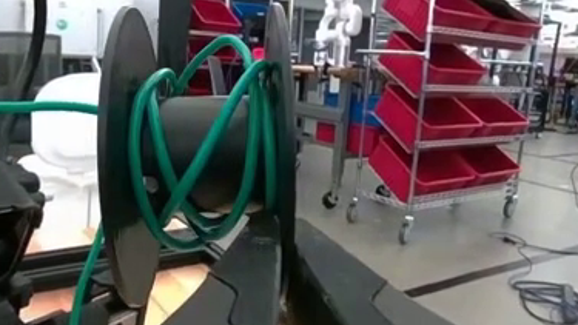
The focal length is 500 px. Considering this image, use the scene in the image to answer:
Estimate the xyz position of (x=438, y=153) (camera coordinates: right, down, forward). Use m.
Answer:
(0.945, -0.062, 3.314)

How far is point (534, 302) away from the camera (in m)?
2.429

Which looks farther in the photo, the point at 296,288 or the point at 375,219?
the point at 375,219

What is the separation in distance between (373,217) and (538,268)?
1.010 metres

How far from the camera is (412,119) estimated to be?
3.037m

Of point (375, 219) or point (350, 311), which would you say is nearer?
point (350, 311)

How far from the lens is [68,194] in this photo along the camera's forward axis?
1.780 meters

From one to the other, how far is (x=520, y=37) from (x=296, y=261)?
369.5cm

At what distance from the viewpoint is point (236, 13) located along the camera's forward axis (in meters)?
4.798

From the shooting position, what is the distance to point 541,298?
2.466 metres

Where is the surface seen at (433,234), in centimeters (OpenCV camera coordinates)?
(89.6, 45.3, 325.4)

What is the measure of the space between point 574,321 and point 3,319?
2.544m

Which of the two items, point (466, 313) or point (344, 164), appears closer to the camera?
point (466, 313)

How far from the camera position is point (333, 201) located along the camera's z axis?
360.2cm

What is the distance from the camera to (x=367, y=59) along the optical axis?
3.305 m

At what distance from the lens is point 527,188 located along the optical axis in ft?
14.551

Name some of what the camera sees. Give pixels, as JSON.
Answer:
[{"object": "black spool", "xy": [194, 148]}]

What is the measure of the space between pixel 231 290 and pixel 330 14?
3523 mm
